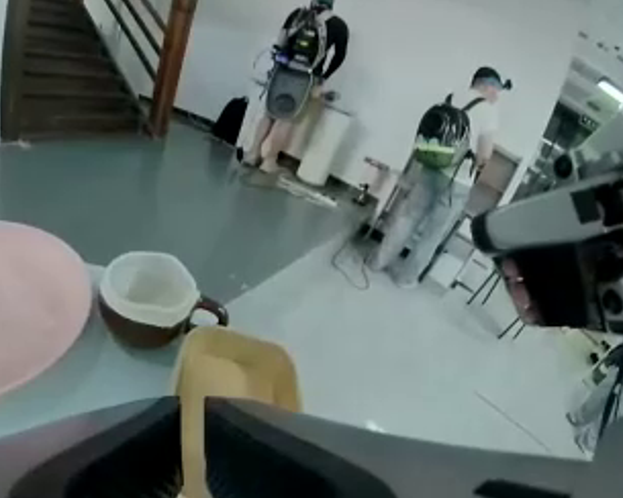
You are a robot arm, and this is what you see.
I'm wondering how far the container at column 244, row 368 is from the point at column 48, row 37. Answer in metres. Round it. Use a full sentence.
Between the point at column 48, row 37 and the container at column 244, row 368, the distance is 3.4 metres.

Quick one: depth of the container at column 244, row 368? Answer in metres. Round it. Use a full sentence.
The camera sees the container at column 244, row 368 at a depth of 0.3 metres.

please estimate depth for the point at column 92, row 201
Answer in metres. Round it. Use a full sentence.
Relative to the camera, the point at column 92, row 201 sits at a depth of 1.2 metres.

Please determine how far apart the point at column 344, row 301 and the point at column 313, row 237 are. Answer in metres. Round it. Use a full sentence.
The point at column 344, row 301 and the point at column 313, row 237 are 0.4 metres apart.

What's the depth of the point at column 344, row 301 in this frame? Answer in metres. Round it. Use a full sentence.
Relative to the camera, the point at column 344, row 301 sits at a depth of 2.0 metres.

